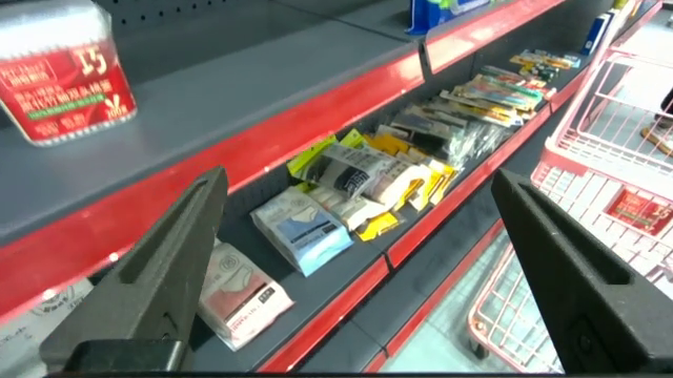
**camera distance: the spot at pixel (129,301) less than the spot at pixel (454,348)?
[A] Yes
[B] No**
A

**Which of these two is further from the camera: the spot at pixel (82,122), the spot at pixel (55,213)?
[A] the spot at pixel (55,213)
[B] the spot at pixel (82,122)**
B

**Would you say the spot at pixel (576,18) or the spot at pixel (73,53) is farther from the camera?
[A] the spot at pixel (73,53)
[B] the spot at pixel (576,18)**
B

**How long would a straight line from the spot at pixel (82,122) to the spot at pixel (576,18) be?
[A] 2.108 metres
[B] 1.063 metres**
A

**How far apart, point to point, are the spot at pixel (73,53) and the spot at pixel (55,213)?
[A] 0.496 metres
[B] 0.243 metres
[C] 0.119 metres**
C

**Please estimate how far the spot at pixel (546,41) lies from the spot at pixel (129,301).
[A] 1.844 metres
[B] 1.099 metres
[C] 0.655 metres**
A

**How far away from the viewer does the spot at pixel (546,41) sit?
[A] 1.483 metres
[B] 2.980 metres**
A

